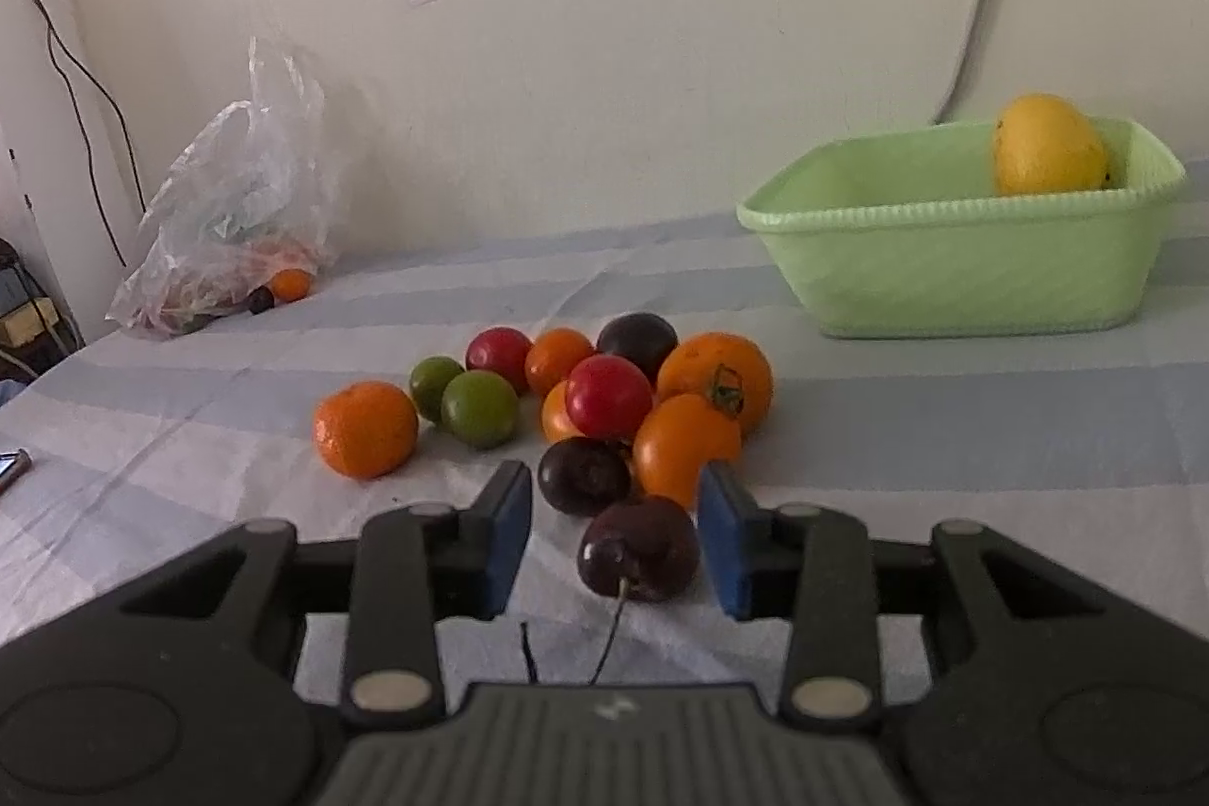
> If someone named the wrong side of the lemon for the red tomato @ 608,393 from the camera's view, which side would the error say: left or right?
right
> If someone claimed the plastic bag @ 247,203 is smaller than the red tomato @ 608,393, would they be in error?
yes
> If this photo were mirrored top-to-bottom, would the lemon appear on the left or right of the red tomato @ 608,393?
right
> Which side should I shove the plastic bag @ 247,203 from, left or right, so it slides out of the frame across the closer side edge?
right
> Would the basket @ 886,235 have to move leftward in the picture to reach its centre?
yes
